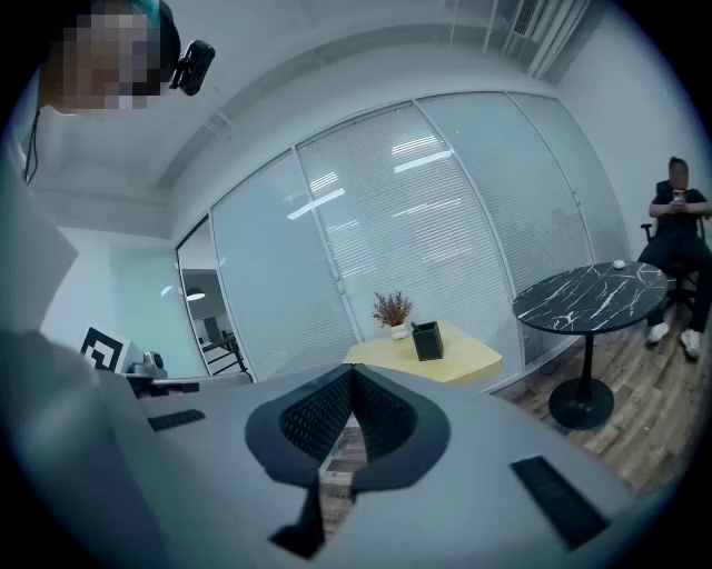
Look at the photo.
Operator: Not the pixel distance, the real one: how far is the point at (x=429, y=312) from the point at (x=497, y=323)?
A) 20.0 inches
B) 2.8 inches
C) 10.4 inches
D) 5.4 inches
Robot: A) 20.0 inches
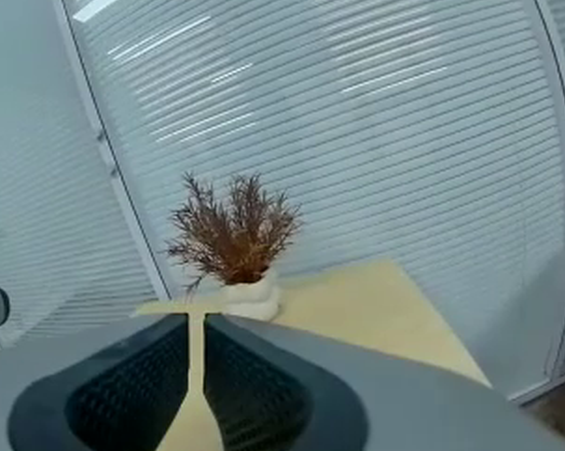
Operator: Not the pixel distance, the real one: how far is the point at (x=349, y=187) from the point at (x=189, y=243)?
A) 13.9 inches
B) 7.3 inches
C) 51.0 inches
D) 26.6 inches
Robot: A) 13.9 inches
